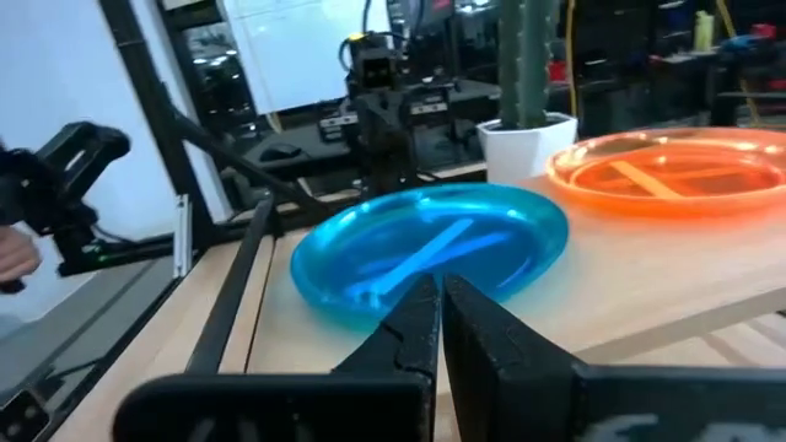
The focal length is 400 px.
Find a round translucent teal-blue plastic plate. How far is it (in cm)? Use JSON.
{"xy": [482, 232], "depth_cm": 25.3}
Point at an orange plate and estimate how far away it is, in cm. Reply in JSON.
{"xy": [705, 171], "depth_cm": 27.9}
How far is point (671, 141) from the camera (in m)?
0.318
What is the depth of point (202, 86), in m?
3.557
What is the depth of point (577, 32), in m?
2.338
